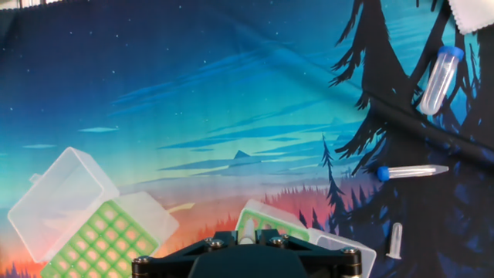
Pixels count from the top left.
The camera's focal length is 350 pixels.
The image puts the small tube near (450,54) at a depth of 52.4 cm.
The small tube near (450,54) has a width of 3.1 cm.
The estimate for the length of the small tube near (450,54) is 10.6 cm.
